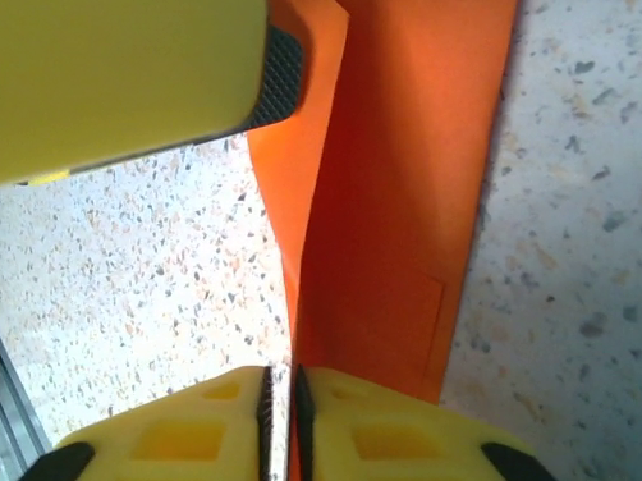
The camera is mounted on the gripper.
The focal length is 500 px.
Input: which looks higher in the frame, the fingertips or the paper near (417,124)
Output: the paper near (417,124)
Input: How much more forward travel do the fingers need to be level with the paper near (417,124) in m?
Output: 0.020
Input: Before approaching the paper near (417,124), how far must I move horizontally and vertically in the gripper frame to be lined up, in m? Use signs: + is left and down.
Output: -0.024, -0.045
